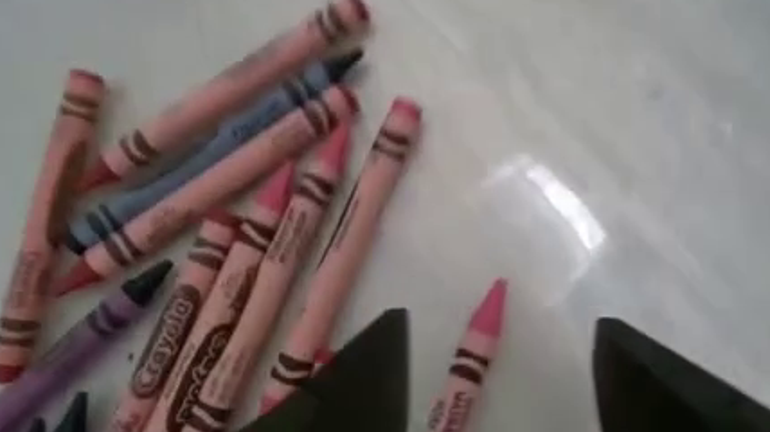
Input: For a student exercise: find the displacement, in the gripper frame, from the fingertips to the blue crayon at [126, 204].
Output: left 3.6 inches, up 0.5 inches, forward 1.8 inches
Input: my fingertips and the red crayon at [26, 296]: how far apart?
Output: ~4.7 inches
